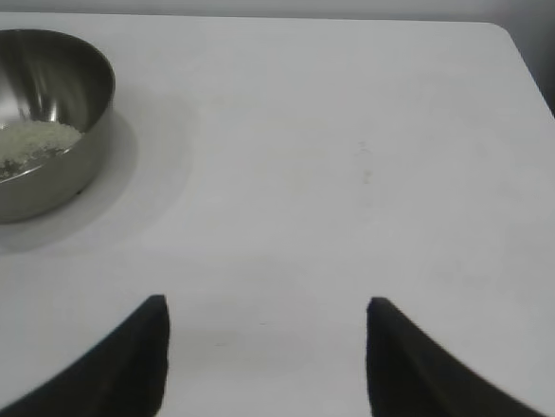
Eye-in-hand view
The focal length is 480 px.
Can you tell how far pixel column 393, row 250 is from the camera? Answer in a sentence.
Measured from the camera, pixel column 393, row 250 is 41.7 centimetres away.
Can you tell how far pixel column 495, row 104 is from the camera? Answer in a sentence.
Measured from the camera, pixel column 495, row 104 is 54.3 centimetres away.
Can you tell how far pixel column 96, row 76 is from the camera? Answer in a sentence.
Measured from the camera, pixel column 96, row 76 is 47.9 centimetres away.
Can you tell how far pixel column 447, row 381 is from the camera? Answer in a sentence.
Measured from the camera, pixel column 447, row 381 is 8.4 centimetres away.
